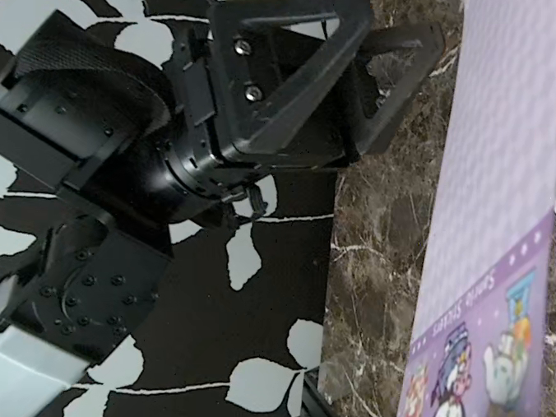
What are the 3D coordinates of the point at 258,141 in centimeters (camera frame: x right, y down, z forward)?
(-0.6, -2.7, 24.9)

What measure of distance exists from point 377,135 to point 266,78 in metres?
0.056

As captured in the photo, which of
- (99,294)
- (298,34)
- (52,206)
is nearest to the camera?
(298,34)

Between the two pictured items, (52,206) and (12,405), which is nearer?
(12,405)

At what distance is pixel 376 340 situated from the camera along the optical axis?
64.5 centimetres

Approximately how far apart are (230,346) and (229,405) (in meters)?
0.079

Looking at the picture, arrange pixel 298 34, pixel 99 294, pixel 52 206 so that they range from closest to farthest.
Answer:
pixel 298 34
pixel 99 294
pixel 52 206

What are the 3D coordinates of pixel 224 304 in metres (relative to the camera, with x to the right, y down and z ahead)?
(-0.061, 0.120, 0.829)

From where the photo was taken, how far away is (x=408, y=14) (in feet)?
1.935

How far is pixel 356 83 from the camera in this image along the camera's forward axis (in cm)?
26.0

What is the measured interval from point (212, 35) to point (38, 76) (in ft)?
0.285

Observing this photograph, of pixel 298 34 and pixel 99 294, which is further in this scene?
pixel 99 294

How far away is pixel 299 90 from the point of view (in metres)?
0.239

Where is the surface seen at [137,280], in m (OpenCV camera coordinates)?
(-0.067, 0.034, 0.334)

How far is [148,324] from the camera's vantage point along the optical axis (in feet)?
2.658

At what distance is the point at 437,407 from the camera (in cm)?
12.4

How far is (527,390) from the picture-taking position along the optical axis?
95mm

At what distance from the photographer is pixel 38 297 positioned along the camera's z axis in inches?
13.20

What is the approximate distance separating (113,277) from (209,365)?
0.531m

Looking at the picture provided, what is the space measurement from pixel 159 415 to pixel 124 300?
1.773 feet

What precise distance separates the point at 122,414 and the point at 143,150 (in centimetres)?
58.3

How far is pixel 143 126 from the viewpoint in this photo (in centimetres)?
31.1
